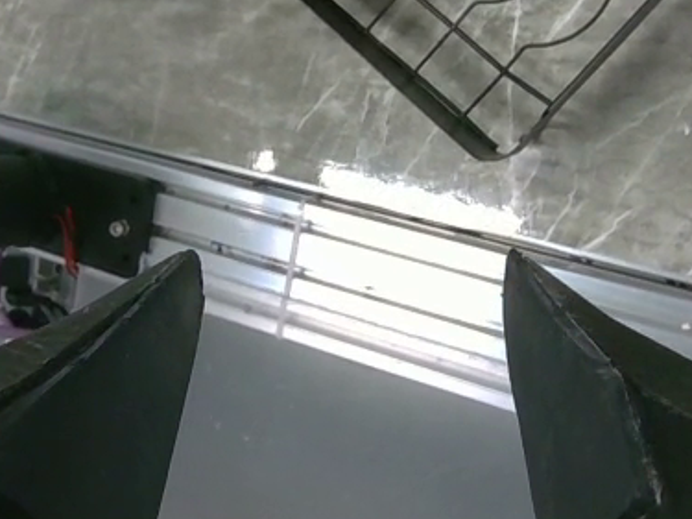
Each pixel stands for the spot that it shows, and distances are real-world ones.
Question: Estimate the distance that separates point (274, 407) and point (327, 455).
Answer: Best guess: 4.5cm.

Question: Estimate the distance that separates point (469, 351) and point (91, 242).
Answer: Best guess: 26.8cm.

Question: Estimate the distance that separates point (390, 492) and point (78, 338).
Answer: Best guess: 38.3cm.

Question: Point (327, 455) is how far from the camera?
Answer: Roughly 46.8cm.

